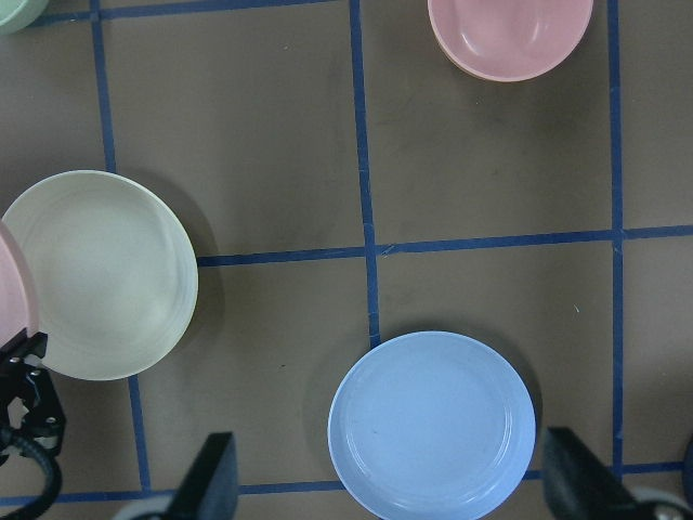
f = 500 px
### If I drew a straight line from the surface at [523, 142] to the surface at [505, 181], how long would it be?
4.0cm

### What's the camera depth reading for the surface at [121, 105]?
48.3cm

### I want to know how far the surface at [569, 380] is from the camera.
50.6cm

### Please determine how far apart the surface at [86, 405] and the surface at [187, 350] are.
12.4cm

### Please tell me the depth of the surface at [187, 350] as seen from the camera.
50.8cm

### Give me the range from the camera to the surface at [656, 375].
50.3cm

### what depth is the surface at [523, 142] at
48.0cm

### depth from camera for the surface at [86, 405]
51.7cm

